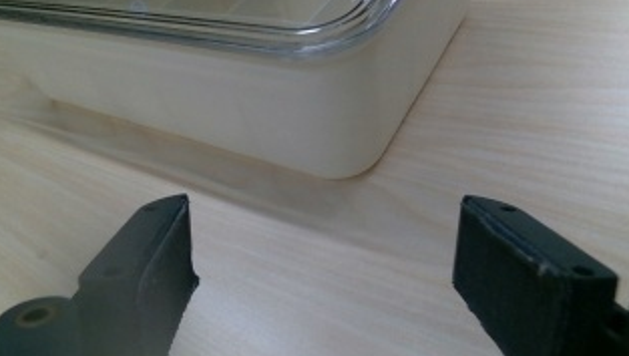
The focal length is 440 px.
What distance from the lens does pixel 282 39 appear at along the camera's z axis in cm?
16.1

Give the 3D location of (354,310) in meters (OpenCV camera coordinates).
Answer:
(0.016, 0.053, 0.174)

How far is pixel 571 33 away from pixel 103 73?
27.3cm

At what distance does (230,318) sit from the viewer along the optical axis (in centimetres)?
18.0

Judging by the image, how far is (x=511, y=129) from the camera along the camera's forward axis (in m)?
0.225

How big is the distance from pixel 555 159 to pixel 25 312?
0.703 ft

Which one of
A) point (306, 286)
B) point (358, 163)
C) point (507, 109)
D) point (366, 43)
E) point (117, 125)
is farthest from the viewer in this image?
point (117, 125)

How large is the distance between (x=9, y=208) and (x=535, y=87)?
1.026 ft

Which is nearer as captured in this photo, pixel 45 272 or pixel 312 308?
pixel 312 308

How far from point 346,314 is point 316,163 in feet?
0.238

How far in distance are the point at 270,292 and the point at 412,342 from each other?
0.061 meters

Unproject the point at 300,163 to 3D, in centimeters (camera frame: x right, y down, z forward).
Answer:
(-0.7, -0.7, 21.6)

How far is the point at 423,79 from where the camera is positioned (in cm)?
24.7

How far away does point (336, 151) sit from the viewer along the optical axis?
201mm

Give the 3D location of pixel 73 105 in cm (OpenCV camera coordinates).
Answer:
(-18.2, -5.5, 31.9)

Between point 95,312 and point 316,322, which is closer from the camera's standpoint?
point 95,312

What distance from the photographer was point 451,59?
0.896 feet

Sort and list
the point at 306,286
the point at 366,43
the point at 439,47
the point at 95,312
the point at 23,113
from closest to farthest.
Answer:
the point at 95,312 → the point at 366,43 → the point at 306,286 → the point at 439,47 → the point at 23,113

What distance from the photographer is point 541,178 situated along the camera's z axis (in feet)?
0.665

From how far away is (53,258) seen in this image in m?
0.220

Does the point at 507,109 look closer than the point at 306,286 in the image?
No

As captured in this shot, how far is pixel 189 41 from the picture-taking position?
0.575 feet

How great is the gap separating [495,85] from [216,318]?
0.192 m
